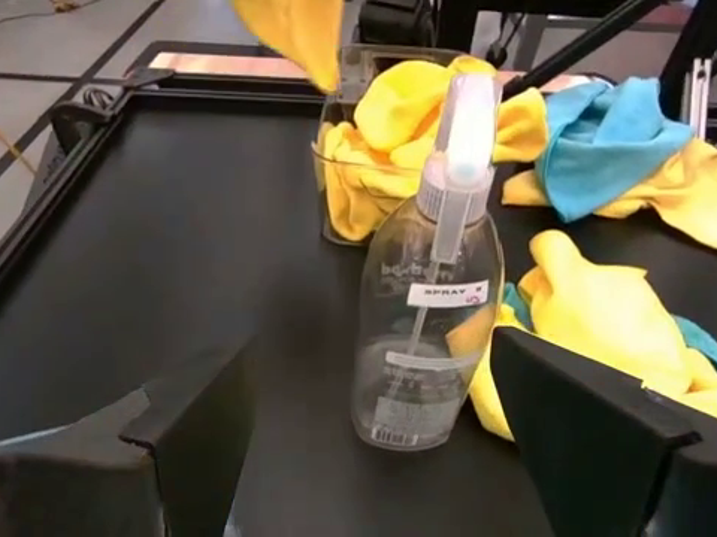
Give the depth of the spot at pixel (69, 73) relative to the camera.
259.2 cm.
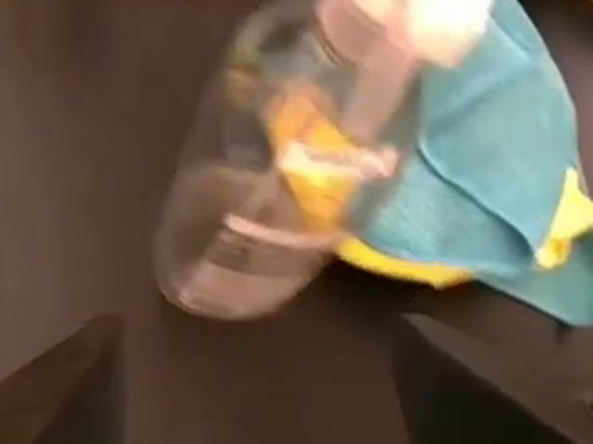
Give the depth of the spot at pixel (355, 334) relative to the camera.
38.7 cm.
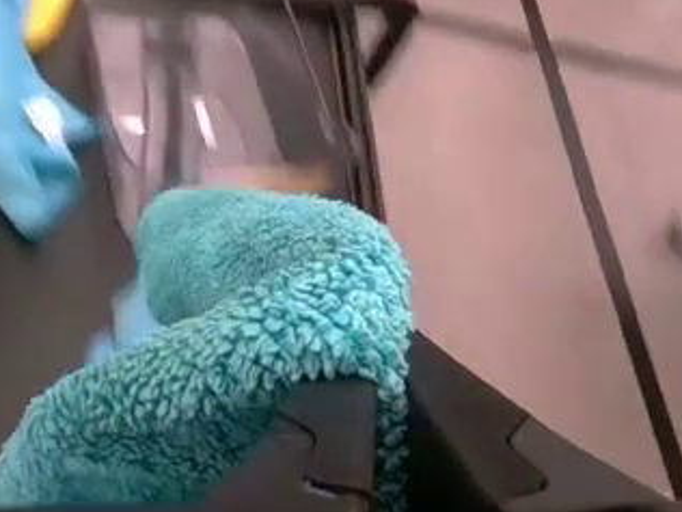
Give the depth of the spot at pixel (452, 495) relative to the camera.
7.1 cm.
